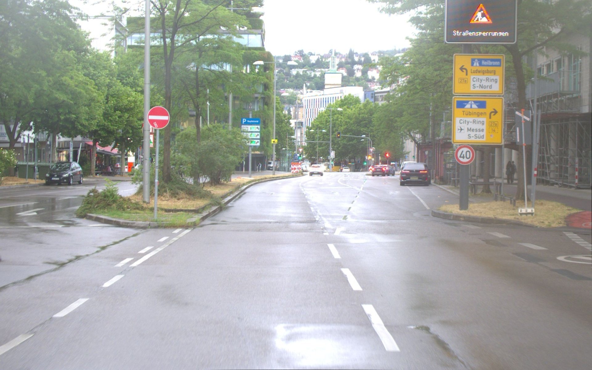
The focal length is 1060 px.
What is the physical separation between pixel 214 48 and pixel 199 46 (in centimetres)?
69

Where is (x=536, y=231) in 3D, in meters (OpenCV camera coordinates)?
(5.67, 1.17, 24.78)

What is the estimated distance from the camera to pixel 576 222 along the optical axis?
2746 cm

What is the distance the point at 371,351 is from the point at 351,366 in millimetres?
670

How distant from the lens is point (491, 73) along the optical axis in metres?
31.4

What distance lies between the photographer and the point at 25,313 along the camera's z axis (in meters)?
11.4

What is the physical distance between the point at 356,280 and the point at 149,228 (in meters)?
12.1

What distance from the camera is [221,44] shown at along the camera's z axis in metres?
42.3

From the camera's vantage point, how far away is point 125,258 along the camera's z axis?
59.2ft

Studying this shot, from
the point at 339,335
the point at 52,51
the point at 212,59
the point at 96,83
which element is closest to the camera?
the point at 339,335

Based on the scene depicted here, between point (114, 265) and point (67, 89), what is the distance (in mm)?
55175

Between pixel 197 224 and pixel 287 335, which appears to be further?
pixel 197 224

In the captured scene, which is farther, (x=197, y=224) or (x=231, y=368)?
(x=197, y=224)

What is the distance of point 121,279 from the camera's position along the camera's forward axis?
14.7 m

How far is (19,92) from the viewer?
69205 mm

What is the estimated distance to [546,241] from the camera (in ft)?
72.3

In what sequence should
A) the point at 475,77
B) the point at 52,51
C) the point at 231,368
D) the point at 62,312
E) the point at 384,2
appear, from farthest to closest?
the point at 52,51, the point at 384,2, the point at 475,77, the point at 62,312, the point at 231,368

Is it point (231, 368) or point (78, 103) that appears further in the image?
point (78, 103)

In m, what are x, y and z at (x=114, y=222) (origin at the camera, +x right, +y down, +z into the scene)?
(-4.79, 1.09, 28.10)

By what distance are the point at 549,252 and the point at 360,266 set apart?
15.6 ft

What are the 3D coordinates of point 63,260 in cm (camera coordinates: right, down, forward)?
(-387, 132, 1770)

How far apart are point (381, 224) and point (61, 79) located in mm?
46522

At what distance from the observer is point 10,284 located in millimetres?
14122
